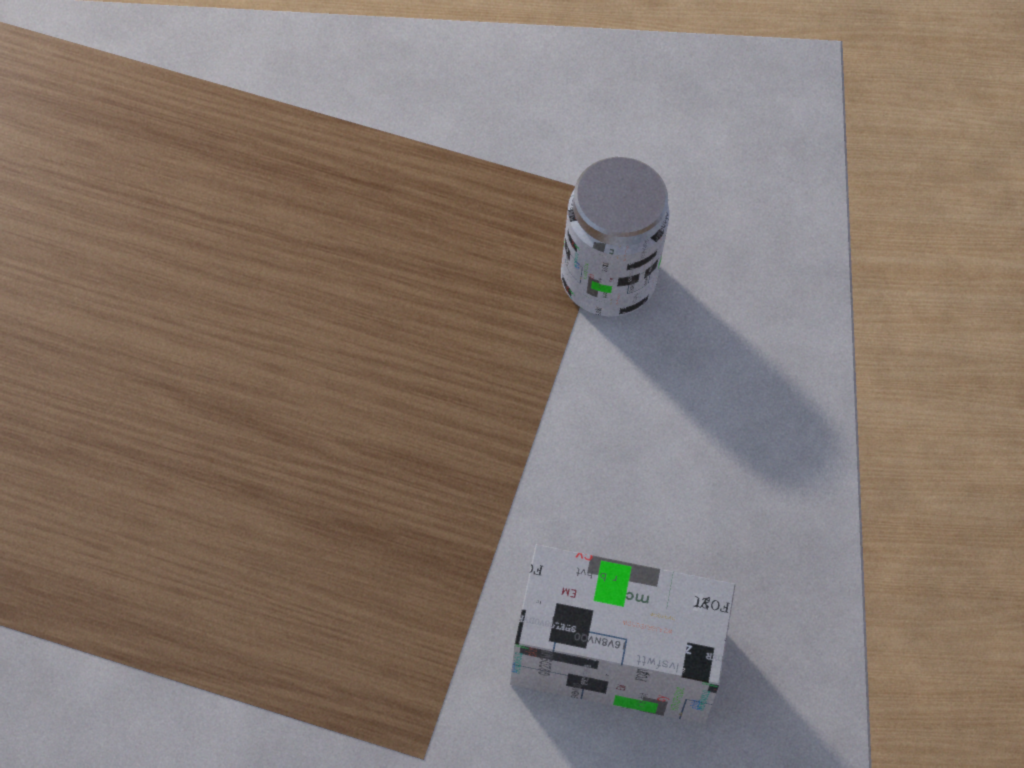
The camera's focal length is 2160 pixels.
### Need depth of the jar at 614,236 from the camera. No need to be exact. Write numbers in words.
One hundred thirty-six centimetres

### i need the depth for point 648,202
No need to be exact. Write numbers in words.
One hundred thirty-seven centimetres

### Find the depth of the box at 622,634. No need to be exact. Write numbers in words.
One hundred twenty-seven centimetres

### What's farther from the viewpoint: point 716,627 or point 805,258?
Point 805,258

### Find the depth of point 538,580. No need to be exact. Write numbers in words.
One hundred twenty-nine centimetres

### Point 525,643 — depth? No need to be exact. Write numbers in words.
One hundred twenty-seven centimetres

